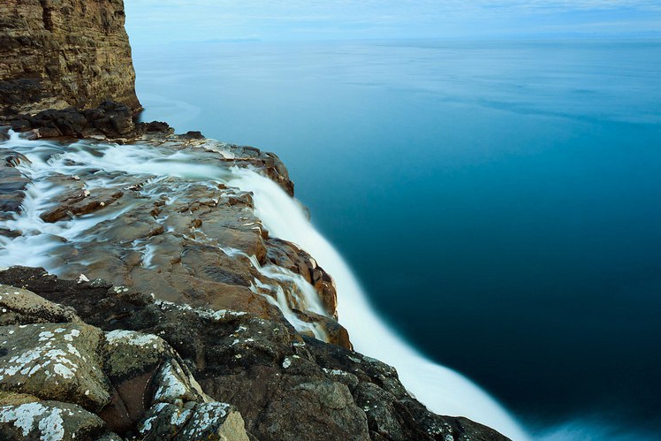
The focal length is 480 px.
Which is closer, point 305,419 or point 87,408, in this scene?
point 87,408

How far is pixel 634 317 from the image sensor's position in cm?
1473

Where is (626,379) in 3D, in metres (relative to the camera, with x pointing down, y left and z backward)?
(3.85, -7.13, -12.51)

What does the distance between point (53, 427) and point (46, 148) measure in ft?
54.5

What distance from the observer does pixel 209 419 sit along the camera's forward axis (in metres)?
3.31

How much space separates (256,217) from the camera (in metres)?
12.2

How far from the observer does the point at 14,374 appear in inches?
130

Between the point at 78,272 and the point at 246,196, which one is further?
the point at 246,196

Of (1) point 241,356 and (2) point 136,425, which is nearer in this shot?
(2) point 136,425

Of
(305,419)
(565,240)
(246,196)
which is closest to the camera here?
(305,419)

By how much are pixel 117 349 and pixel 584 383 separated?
11.9 m

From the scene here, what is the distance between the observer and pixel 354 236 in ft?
65.3

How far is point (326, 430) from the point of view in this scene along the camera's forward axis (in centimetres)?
448

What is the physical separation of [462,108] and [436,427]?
45.5 metres

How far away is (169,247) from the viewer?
9454mm

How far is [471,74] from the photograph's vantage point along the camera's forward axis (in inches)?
3090

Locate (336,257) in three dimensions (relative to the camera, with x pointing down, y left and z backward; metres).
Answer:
(1.32, -0.16, -17.38)

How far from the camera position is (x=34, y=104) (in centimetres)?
2390

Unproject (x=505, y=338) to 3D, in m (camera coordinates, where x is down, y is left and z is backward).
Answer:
(3.24, -4.81, -13.94)

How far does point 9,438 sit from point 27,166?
13.9 metres

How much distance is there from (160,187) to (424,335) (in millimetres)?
8593

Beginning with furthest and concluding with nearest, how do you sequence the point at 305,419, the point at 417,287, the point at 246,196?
1. the point at 417,287
2. the point at 246,196
3. the point at 305,419

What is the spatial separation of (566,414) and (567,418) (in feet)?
0.42
